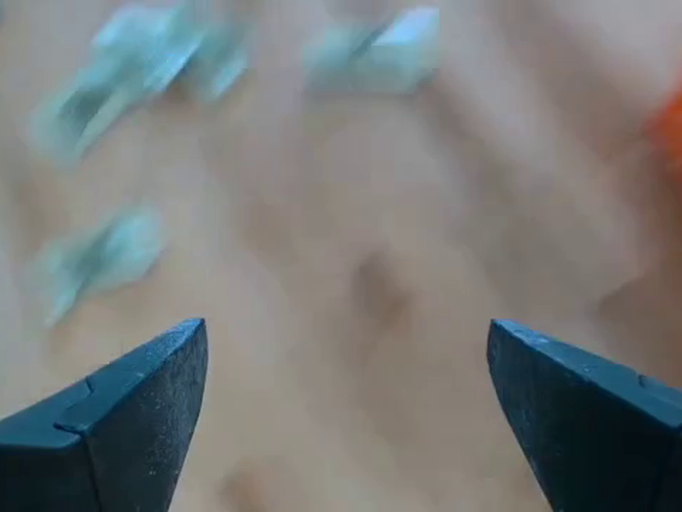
the point at (14, 352) depth from viewpoint (m) = 0.225
distance between the point at (553, 214) and the point at (176, 333) (m) = 0.180
the point at (553, 214) distance to camera (m) = 0.215
camera range to the point at (343, 360) (m) = 0.213
the point at (229, 222) depth value (m) = 0.225
depth reading for the point at (176, 333) (m) = 0.096
